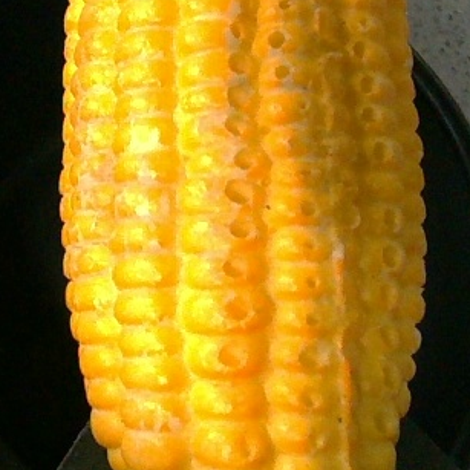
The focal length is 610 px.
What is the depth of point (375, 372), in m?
0.07
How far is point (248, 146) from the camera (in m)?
0.07
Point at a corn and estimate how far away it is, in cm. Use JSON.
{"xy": [241, 184], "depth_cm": 6.7}
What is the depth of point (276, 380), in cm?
6.5
